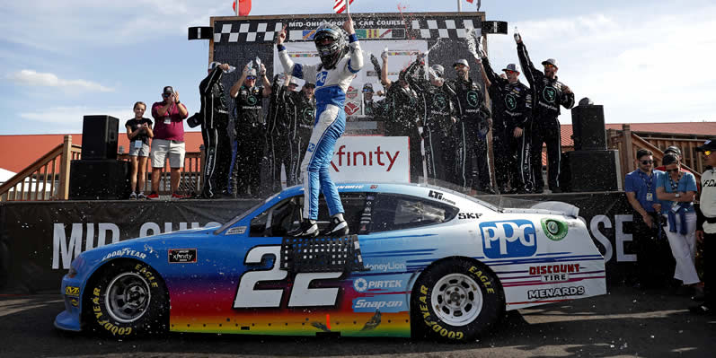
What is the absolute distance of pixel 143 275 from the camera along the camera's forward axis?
352 cm

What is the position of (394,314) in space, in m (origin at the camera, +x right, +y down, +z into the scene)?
(0.29, 1.08, 3.33)

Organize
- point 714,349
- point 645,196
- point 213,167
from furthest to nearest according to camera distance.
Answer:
point 213,167
point 645,196
point 714,349

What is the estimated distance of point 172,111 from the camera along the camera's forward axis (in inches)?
270

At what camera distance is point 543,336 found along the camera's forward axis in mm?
3576

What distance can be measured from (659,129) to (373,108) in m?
29.3

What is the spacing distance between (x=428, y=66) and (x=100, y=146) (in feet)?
19.9

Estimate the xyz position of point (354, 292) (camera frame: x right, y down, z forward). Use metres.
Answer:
(-0.03, 0.91, 3.35)

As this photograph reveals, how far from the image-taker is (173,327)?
11.2 ft

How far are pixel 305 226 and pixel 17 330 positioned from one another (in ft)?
10.1

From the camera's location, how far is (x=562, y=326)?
3.88 m

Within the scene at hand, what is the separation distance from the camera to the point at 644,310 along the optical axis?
436 cm

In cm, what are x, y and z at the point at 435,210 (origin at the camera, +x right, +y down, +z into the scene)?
(65, 27, 352)

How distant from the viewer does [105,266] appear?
3609mm

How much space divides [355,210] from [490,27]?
6.75 m

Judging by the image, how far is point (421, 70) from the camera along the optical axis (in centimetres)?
838

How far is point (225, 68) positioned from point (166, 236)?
3.68m

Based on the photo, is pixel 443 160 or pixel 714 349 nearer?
pixel 714 349

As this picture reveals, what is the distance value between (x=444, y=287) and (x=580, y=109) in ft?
14.1

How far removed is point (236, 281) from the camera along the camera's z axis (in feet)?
11.1

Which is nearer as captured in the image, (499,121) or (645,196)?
(645,196)

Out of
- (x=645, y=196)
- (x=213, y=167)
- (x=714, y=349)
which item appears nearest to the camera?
(x=714, y=349)

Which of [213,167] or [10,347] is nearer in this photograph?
[10,347]
